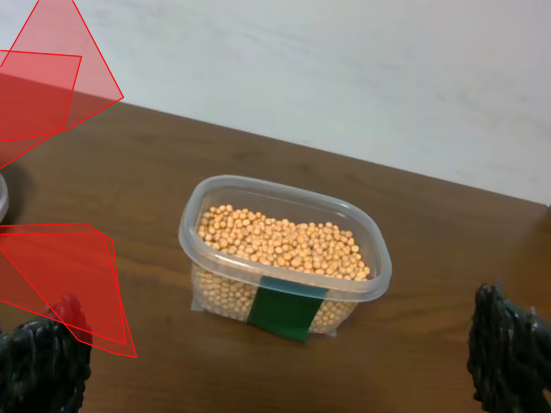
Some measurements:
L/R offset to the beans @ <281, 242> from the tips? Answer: I'd say 0.7 centimetres right.
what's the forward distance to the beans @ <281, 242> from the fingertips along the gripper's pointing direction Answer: 19.2 centimetres more.
